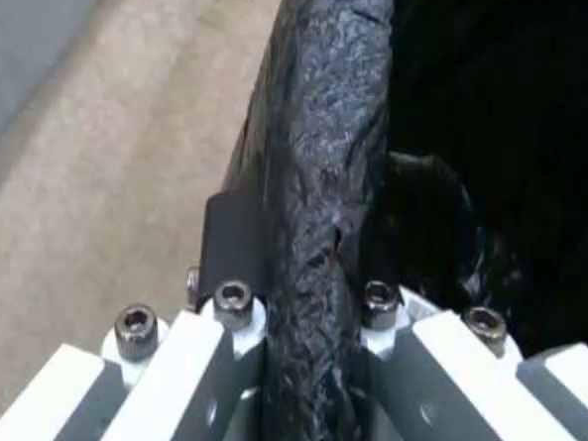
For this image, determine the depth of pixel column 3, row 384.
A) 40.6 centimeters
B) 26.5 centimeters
A)
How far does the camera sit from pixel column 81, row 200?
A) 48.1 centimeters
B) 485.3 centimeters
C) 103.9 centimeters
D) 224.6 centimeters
A)
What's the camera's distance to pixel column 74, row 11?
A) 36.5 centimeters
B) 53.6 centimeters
B)
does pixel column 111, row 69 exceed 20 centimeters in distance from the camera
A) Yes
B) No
A)
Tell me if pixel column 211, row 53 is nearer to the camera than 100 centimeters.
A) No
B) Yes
B)
